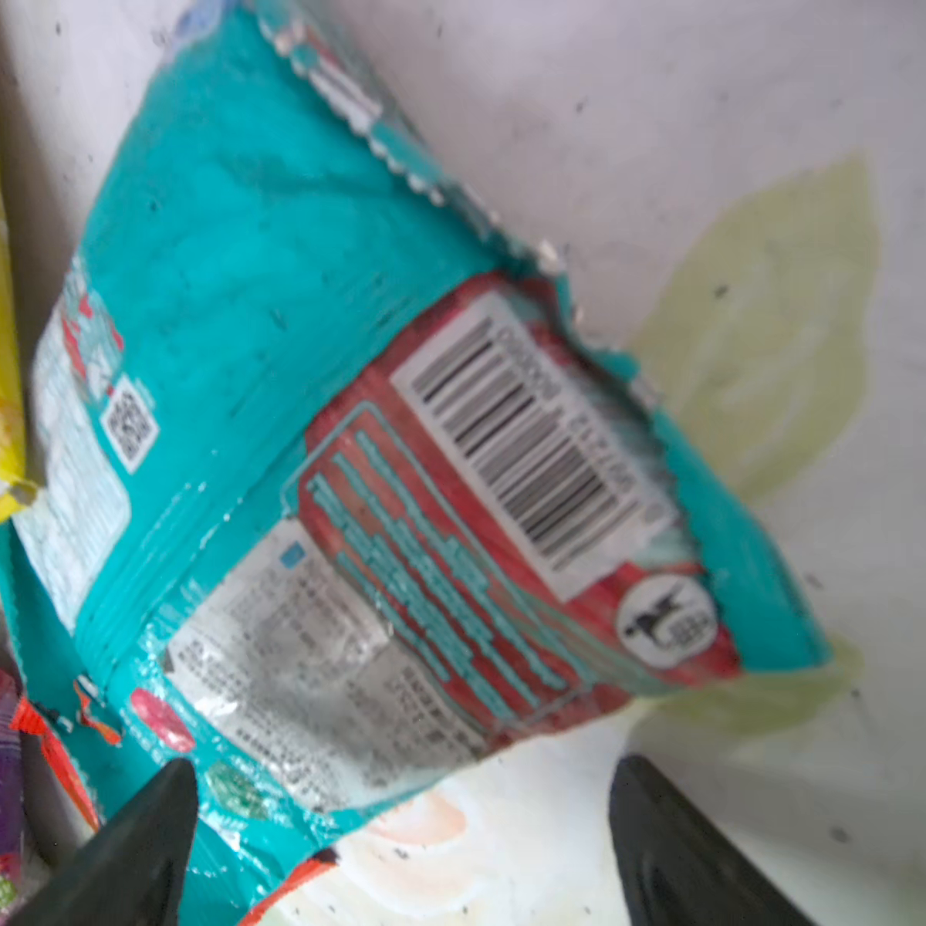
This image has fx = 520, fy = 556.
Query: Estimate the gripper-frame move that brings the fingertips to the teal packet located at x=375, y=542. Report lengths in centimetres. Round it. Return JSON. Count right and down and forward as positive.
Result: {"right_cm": -1, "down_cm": -5, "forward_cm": 0}
